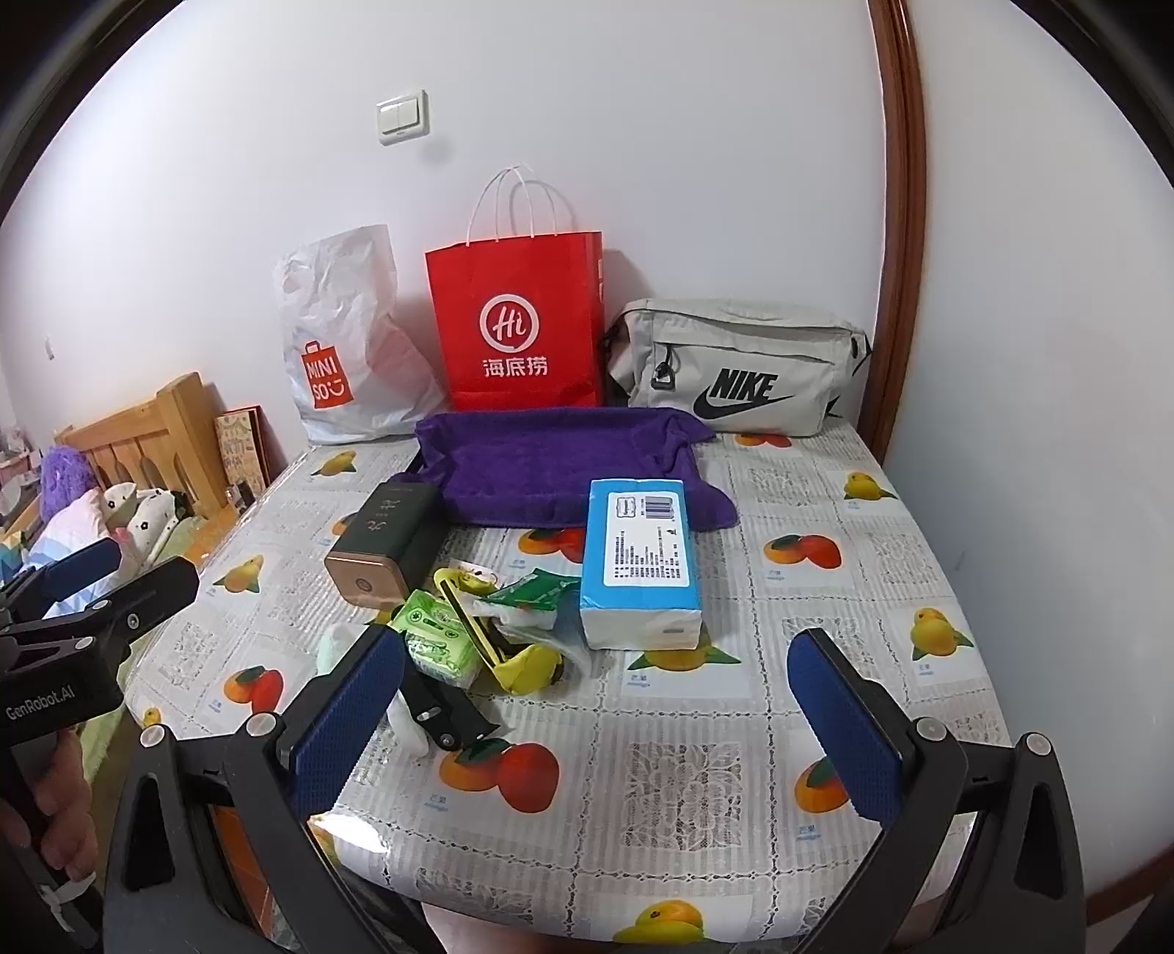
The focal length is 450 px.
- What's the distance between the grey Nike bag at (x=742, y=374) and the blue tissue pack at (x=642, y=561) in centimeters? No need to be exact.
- 35 cm
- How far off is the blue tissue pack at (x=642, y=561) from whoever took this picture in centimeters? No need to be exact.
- 35 cm
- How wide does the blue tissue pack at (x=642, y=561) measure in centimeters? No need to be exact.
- 9 cm
